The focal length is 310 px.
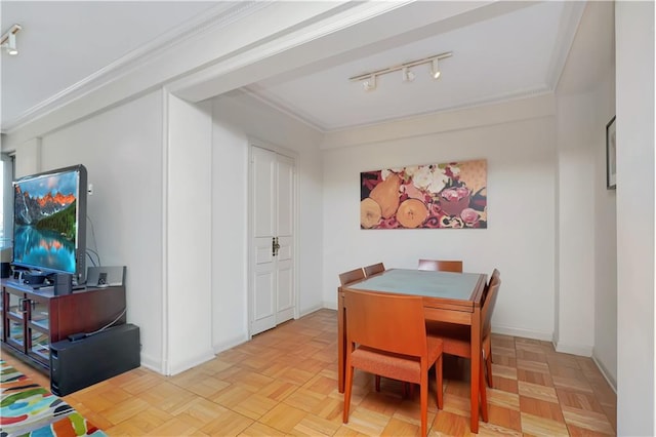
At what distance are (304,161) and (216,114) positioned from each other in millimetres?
1517

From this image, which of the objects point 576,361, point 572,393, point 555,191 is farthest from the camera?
point 555,191

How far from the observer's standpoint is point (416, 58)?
2611 millimetres

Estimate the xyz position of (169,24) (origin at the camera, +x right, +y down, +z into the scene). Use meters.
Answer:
(-1.13, -1.38, 2.20)

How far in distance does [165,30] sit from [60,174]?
1573mm

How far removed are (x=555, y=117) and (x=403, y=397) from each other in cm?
314

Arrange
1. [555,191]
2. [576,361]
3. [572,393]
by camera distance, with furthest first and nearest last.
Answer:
[555,191] > [576,361] > [572,393]

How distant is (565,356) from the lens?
9.31ft

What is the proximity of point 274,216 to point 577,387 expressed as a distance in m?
3.18

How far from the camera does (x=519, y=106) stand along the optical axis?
3.37 metres

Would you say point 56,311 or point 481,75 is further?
point 481,75

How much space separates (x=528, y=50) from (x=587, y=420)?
2.66m

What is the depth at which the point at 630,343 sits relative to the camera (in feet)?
4.22

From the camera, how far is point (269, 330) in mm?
3625

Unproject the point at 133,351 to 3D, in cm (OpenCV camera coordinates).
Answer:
(-168, 115, 267)

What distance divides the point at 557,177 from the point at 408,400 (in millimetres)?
2558

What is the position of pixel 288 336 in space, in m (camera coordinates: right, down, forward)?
(-0.44, 1.32, 3.44)

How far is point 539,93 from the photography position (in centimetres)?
326

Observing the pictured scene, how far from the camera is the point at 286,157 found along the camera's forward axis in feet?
13.1

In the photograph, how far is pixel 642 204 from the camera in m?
1.17

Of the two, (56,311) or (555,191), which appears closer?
(56,311)

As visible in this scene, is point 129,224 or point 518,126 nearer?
point 129,224

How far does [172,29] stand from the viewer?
2250 millimetres
